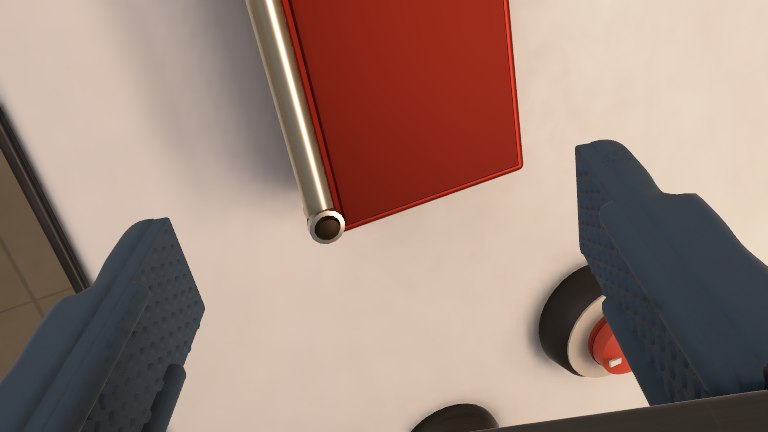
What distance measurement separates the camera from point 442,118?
0.367 meters

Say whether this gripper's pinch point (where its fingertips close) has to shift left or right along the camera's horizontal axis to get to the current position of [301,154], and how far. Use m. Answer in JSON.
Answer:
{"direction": "left", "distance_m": 0.041}

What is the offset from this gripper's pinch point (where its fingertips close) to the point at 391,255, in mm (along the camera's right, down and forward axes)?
(7, 27, 335)

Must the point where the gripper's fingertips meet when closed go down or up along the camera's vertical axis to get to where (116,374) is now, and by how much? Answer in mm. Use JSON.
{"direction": "down", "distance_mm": 25}

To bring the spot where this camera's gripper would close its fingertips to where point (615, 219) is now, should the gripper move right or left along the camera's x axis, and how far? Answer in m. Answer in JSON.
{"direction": "right", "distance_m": 0.043}

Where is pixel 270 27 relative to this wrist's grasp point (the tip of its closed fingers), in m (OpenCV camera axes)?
(-0.051, -0.091, 0.141)

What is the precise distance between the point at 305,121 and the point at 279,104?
0.051 ft

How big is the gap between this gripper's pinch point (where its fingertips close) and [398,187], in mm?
223

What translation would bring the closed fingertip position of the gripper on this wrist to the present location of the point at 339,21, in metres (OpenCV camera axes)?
(-0.021, -0.103, 0.171)

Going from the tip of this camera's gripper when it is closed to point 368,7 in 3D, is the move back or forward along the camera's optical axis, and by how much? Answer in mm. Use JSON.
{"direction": "forward", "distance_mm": 173}

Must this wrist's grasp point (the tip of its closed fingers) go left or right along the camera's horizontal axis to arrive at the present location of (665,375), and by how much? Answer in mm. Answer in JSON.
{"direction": "right", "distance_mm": 49}

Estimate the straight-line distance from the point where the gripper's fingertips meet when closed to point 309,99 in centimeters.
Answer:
20.0

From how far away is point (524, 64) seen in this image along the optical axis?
46.3 cm

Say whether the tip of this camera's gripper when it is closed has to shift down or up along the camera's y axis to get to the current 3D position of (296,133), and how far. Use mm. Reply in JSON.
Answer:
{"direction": "up", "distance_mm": 45}

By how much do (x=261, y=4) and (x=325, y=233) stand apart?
4.72 inches

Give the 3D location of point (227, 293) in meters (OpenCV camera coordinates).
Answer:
(-0.111, 0.055, 0.451)

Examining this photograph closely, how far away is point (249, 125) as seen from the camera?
409mm

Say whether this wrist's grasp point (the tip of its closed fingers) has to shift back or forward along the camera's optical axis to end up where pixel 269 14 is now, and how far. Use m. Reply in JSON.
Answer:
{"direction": "forward", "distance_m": 0.138}

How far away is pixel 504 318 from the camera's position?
0.558 metres
